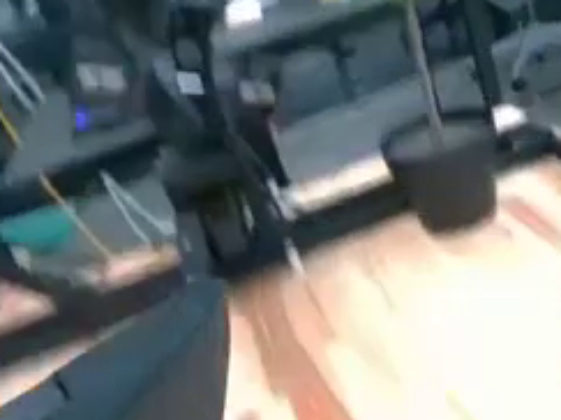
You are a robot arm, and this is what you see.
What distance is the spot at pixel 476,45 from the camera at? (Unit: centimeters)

296.8

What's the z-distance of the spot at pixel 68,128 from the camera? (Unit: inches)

56.0

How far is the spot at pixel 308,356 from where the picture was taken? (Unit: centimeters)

64.7

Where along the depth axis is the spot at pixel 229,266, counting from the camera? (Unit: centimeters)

80.9

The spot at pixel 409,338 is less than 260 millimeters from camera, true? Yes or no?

No

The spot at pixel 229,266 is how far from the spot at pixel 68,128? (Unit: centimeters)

73.3

